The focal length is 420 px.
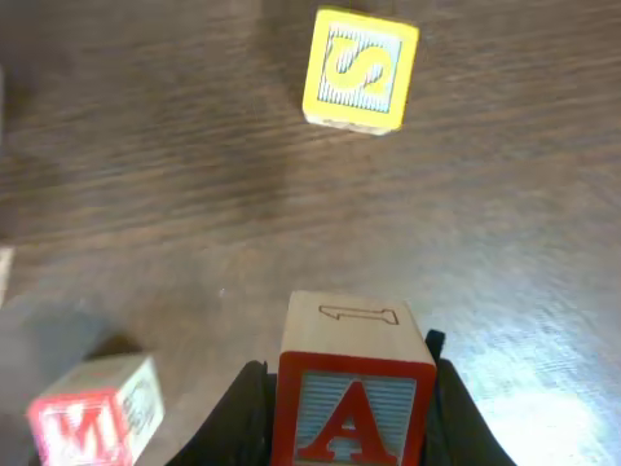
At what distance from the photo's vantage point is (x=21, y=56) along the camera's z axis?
0.499 feet

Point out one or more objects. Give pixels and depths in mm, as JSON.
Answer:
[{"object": "cube", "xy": [355, 396], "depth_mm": 73}]

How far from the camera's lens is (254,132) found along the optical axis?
0.15 metres

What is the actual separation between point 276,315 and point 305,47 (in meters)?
0.10

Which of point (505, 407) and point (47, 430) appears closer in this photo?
point (47, 430)

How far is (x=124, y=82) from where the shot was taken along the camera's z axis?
0.501ft

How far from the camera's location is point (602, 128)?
0.15 metres

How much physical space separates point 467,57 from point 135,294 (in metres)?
0.15

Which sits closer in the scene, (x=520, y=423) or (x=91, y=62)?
(x=91, y=62)

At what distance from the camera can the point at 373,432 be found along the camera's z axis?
0.07 metres

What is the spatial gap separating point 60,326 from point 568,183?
0.21 metres

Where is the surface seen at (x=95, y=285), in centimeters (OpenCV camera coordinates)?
(-8.4, 2.0, 16.6)

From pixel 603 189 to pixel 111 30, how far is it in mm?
191

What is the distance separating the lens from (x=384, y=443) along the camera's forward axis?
0.07 m

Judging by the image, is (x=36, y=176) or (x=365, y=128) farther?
(x=36, y=176)

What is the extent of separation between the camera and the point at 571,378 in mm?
169

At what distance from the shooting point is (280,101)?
0.501ft

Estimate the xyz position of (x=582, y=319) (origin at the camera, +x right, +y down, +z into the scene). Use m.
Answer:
(0.110, 0.035, 0.164)
